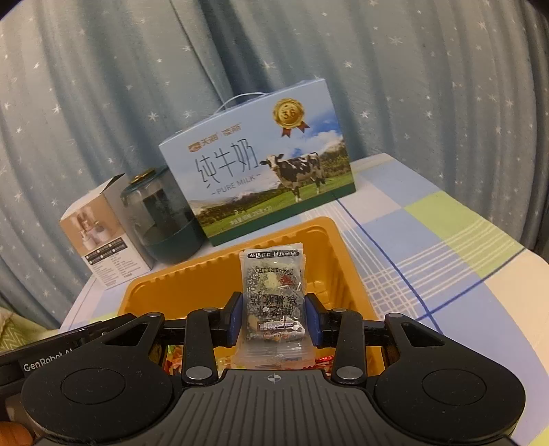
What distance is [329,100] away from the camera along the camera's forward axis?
1.130 feet

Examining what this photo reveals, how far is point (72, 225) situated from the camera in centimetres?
38.1

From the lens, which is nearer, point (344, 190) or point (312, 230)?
point (312, 230)

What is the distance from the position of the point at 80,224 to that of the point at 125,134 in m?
0.277

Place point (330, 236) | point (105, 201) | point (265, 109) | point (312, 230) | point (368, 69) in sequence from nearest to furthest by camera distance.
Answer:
1. point (330, 236)
2. point (312, 230)
3. point (265, 109)
4. point (105, 201)
5. point (368, 69)

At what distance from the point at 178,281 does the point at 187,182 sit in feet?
0.557

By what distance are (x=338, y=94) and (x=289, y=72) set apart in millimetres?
125

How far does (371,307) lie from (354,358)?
0.392 ft

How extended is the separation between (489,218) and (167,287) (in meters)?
1.141

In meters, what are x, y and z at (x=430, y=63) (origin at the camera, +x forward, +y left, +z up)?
(0.471, -0.415, 0.465)

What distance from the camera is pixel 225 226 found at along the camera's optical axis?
1.417 ft

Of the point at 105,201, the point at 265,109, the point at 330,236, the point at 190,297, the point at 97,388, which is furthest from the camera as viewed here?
the point at 105,201

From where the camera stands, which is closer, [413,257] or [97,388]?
[97,388]

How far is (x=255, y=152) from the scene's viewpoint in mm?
375

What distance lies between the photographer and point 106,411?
36 mm

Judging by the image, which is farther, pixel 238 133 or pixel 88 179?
pixel 88 179

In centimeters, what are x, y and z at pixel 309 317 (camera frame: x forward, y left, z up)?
(11.7, -1.7, -3.8)

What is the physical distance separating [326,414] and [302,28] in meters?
0.635

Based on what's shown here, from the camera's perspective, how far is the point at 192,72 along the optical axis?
416 millimetres

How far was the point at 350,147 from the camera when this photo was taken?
572 mm

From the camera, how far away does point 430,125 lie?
0.548m

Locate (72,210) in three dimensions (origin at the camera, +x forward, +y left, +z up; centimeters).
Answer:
(37.9, 38.9, 5.3)

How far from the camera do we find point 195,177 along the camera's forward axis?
382 millimetres
